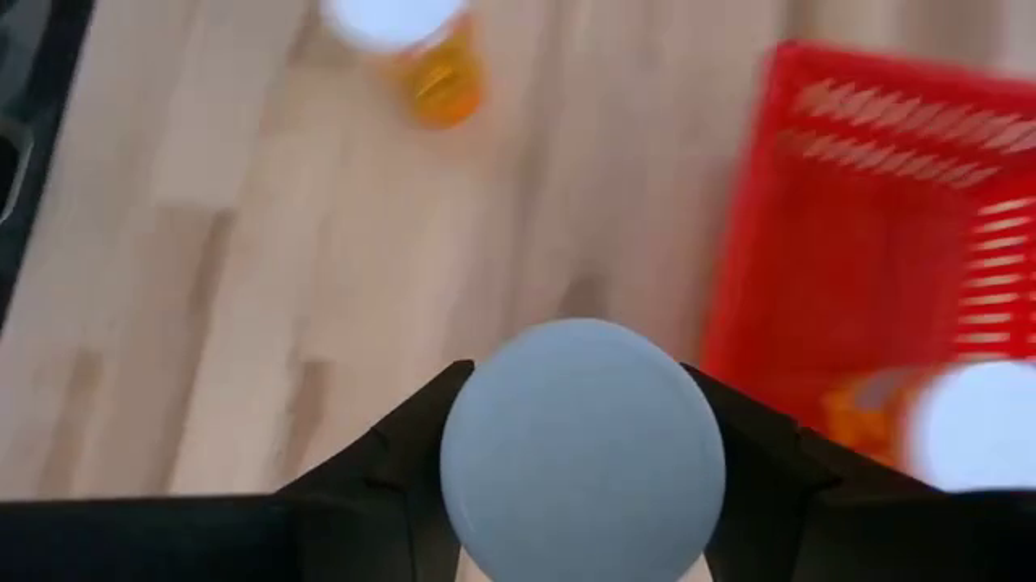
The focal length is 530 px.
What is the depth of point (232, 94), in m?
0.24
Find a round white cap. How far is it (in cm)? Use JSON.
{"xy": [585, 469], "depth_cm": 6.7}
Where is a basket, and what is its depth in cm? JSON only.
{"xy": [879, 274], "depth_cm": 20.3}
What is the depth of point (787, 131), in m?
0.19
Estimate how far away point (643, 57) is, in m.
0.23
